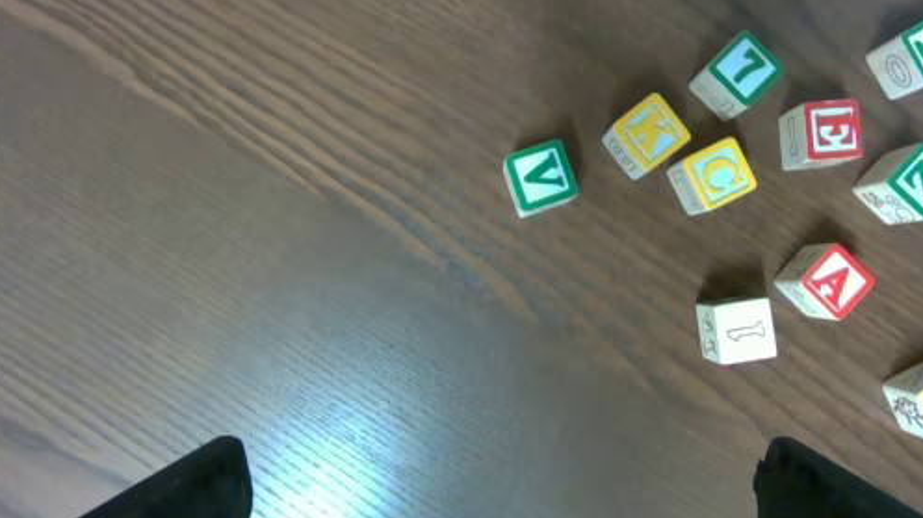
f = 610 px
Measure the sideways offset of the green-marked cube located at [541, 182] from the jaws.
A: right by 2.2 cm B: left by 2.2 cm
A
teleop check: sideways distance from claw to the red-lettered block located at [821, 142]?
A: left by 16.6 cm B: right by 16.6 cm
B
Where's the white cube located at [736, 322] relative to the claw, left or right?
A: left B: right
B
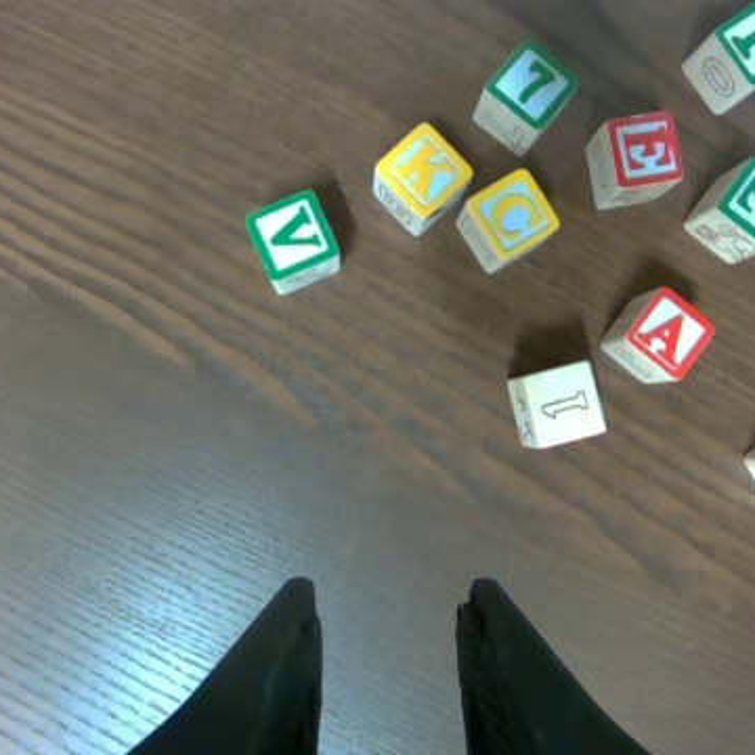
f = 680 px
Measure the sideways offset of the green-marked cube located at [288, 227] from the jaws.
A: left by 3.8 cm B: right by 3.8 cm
A
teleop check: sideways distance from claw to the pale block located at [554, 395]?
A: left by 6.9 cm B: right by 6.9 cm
B
